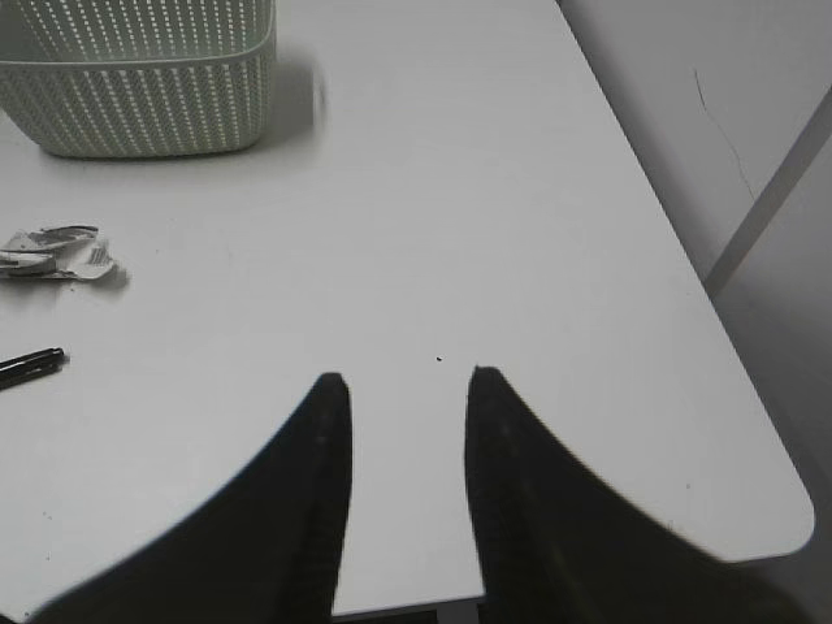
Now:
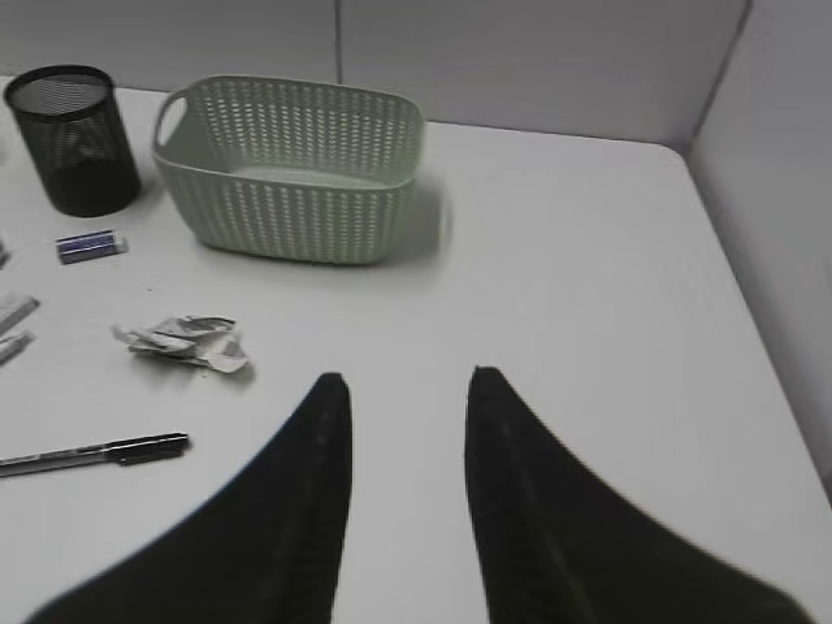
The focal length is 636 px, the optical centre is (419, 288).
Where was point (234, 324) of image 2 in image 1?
[97, 231]
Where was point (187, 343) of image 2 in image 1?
[44, 257]
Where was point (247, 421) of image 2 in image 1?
[127, 326]
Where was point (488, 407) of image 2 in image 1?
on the gripper
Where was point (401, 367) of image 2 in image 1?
[288, 247]
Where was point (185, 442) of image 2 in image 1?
[59, 357]
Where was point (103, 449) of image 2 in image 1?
out of view
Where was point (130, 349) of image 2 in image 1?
out of view
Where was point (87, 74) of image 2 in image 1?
out of view
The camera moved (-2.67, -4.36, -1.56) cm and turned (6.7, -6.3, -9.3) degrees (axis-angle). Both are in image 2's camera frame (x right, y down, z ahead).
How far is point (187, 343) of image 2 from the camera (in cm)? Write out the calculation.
Same point in image 1: (44, 257)
Lens distortion: small
With the camera's turn undone = (44, 257) rotated by (-6.7, 6.3, 9.3) degrees = (137, 280)
Parallax in y = 280 - 343 = -63 px
Pixels from centre = 280 - 288 = -8 px
Depth = (focal length * move down - pixels from centre * move ahead) / parallax = (636 * (-4.36) - (-8) * (-1.56)) / (-63) = (-2772.96 - 12.48) / (-63) = -2785.44 / (-63) = 44.2 cm
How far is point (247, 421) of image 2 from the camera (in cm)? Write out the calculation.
Same point in image 1: (127, 326)
Lens distortion: small
With the camera's turn undone = (127, 326) rotated by (-6.7, 6.3, 9.3) degrees = (197, 357)
Parallax in y = 357 - 421 = -64 px
Pixels from centre = 357 - 288 = 69 px
Depth = (focal length * move down - pixels from centre * move ahead) / parallax = (636 * (-4.36) - 69 * (-1.56)) / (-64) = (-2772.96 - (-107.64)) / (-64) = -2665.32 / (-64) = 41.6 cm
